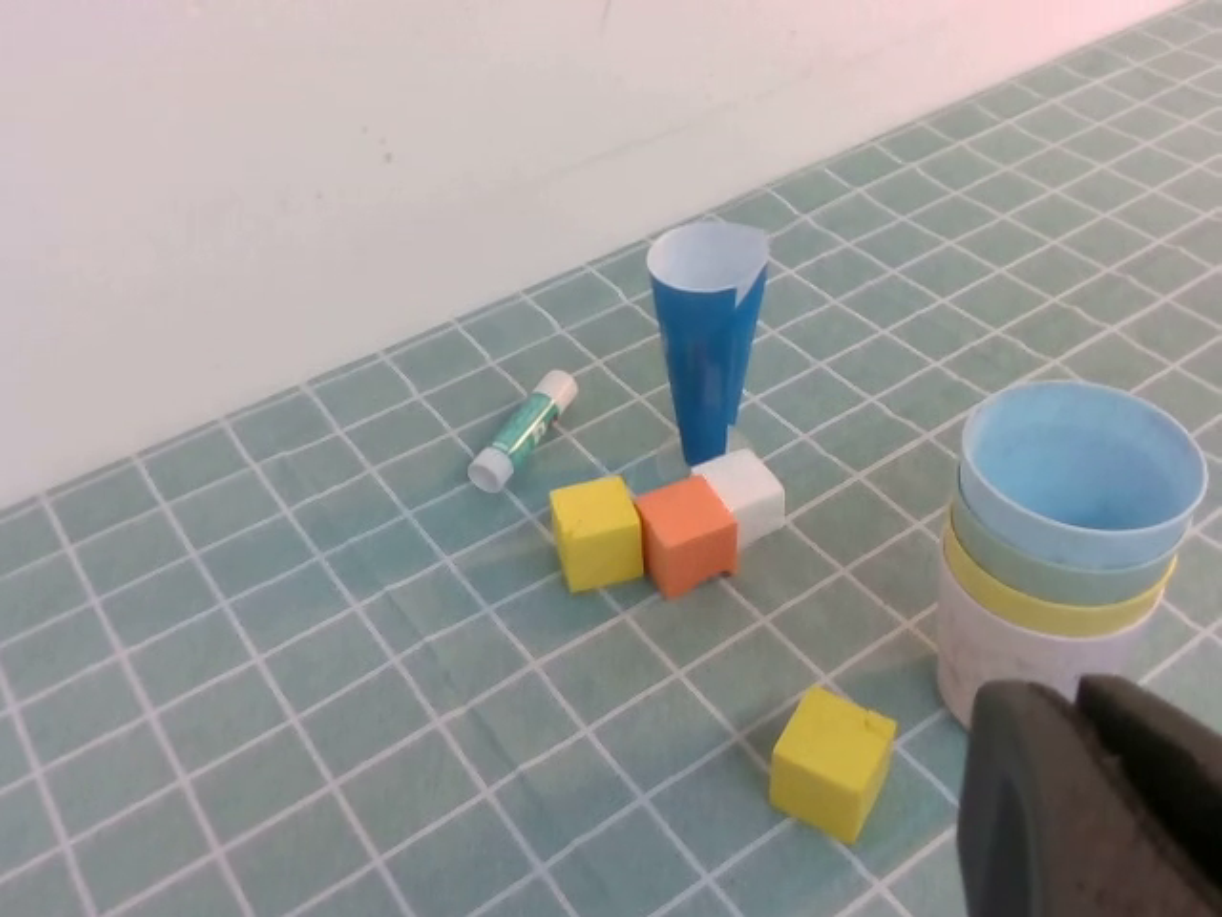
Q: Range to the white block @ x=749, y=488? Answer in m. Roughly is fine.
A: 0.53 m
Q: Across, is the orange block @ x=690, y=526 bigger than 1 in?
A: yes
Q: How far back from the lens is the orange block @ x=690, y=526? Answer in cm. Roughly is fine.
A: 51 cm
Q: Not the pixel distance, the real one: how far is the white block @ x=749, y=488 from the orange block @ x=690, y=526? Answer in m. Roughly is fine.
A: 0.04 m
